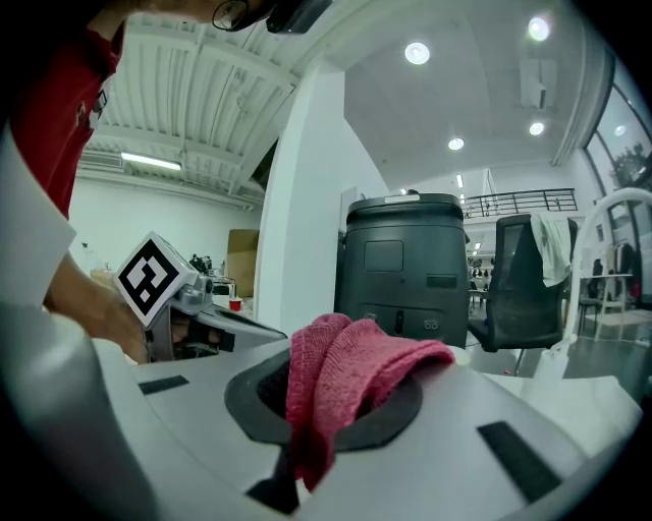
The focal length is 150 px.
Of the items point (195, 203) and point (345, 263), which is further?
point (195, 203)

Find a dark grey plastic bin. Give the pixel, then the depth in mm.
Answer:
(406, 259), 549 mm

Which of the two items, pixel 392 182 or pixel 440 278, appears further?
pixel 392 182

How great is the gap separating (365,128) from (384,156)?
1313 millimetres

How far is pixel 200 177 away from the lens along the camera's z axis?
8.282ft

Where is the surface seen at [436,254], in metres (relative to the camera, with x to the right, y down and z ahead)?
(0.408, -0.014, 0.509)

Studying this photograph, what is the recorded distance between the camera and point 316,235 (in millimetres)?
569

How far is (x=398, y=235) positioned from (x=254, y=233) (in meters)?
1.272

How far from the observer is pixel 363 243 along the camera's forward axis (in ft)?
2.114

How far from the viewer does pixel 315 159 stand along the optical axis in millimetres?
577

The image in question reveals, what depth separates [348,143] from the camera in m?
2.402

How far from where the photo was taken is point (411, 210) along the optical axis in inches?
21.49

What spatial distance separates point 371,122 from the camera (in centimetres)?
321.5

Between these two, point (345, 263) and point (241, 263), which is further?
point (241, 263)

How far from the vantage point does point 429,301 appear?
0.493 meters

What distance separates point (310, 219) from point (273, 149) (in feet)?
7.752

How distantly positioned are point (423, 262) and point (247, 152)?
9.275 ft

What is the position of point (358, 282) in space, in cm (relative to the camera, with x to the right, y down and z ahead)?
(12.6, 10.0, 63.4)

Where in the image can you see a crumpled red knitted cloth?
[357, 371]
